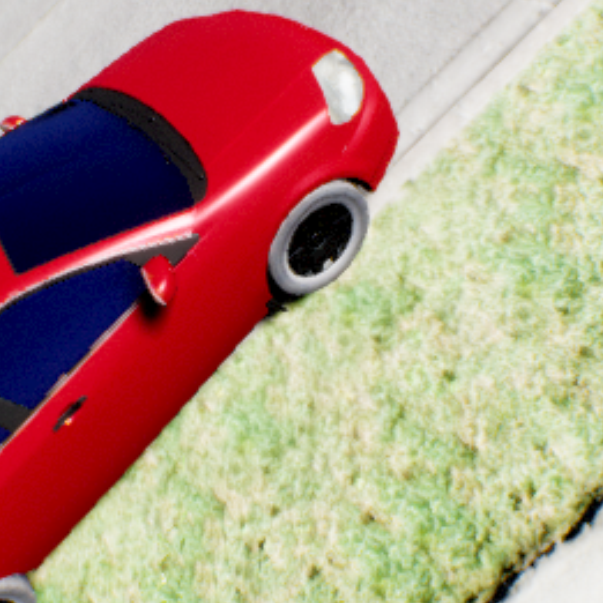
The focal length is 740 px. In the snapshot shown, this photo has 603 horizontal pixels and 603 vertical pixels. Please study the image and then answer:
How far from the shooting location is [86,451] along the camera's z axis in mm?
3903

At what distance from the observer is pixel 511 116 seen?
14.5ft

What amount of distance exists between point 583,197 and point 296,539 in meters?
2.36

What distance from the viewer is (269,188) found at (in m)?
3.78

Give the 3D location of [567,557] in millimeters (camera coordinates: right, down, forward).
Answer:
(1160, 1138, 3491)

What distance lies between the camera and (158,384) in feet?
13.0

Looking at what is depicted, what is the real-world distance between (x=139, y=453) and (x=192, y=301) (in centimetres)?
110

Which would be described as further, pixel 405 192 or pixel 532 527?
pixel 405 192

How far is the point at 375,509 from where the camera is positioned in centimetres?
389

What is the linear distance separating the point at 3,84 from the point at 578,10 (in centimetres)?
520

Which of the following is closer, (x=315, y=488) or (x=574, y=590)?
(x=574, y=590)

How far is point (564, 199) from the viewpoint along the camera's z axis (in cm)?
410

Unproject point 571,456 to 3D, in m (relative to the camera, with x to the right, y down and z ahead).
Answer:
(1.23, 0.71, 3.63)

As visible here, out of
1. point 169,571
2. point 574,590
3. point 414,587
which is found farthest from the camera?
point 169,571

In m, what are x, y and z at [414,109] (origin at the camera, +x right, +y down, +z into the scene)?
(0.70, -1.25, 4.86)

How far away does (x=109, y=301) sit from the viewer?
3.63 m

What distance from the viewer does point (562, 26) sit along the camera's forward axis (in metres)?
4.50

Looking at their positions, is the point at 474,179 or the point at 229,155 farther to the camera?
the point at 474,179

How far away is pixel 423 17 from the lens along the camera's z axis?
16.7 feet

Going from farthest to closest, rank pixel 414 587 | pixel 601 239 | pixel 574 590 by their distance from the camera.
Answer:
1. pixel 601 239
2. pixel 414 587
3. pixel 574 590

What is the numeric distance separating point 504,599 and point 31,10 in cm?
680

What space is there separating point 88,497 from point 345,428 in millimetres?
1526

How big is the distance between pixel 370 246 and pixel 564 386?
4.41 feet
